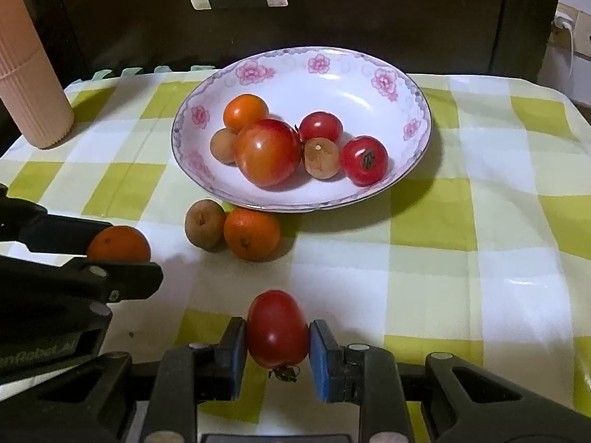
After turning this image 90 degrees to the right, is the pink ribbed cylinder at (11, 58) in the bottom or top half?
top
Which direction, as seen by the camera, would carry the large tomato at (268, 154) away from the pink ribbed cylinder at (11, 58) rather than toward it: right or left?
right
If a waterline drawn on the image rose steadily from its bottom edge, which of the red tomato at (276, 328) or the orange at (252, 234) would it reach first?
the red tomato
Would a gripper nudging the green-checked cloth at (504, 217) straight to the image's vertical midline push it right or left?
left
If someone looks at a mirrored copy of this photo, which side, left or right, should they search for the green-checked cloth at (504, 217)?
left
Is the brown fruit at (204, 223) neither right of the centre nor in the exact middle of the photo?
yes
